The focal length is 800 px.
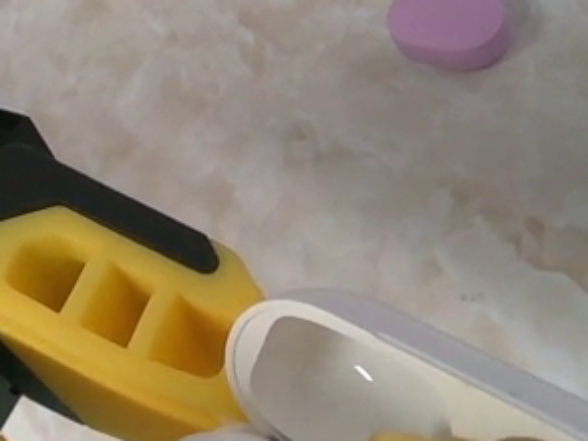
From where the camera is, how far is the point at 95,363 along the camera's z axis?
0.354 ft

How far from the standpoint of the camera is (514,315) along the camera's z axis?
361 mm

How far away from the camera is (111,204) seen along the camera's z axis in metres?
0.116

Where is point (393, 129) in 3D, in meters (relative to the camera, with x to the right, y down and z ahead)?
(0.050, -0.047, 0.417)

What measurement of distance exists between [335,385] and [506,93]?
33.0cm

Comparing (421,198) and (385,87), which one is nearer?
(421,198)

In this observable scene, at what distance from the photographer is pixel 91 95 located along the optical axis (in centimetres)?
50.5

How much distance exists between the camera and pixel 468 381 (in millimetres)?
89

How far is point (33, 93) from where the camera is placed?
0.526 metres

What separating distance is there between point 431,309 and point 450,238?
0.115 ft

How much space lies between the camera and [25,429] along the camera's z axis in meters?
0.421

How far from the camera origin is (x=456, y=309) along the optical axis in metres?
0.370

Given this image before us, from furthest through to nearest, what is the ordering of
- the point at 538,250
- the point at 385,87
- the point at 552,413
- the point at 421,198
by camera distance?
the point at 385,87 > the point at 421,198 > the point at 538,250 > the point at 552,413

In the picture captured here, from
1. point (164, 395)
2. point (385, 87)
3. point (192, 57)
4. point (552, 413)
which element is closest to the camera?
point (552, 413)

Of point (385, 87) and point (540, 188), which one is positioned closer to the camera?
point (540, 188)

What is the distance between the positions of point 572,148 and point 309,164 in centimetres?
12.8

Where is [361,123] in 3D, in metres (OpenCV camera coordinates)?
(0.035, -0.051, 0.425)

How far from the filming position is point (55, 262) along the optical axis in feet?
0.375

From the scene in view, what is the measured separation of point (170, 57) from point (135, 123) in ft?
0.161

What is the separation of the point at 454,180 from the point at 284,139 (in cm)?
9.5

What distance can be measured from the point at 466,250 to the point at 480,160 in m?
0.047

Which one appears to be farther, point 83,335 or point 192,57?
point 192,57

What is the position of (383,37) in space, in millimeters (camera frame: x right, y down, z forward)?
(49, -101, 442)
